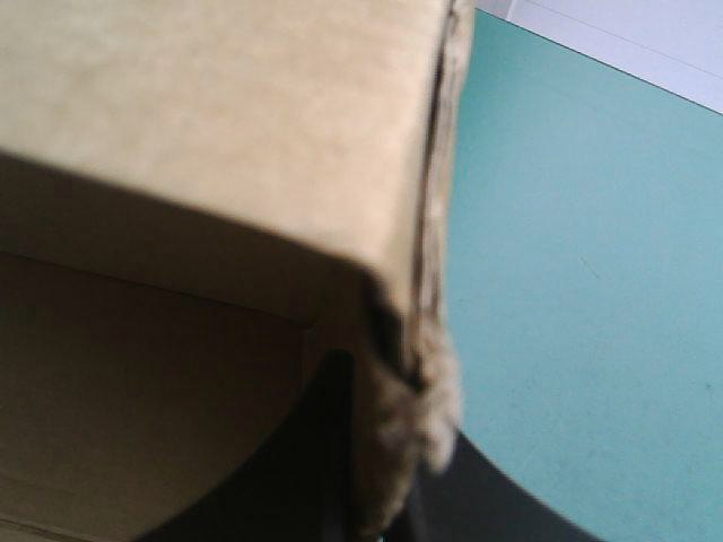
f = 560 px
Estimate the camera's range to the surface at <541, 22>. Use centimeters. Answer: 41.8
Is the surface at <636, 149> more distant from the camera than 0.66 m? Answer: no
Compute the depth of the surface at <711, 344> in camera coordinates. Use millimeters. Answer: 269
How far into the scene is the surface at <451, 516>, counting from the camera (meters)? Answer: 0.064
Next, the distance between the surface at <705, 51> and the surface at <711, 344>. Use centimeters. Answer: 25.5
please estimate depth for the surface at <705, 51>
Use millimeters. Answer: 415
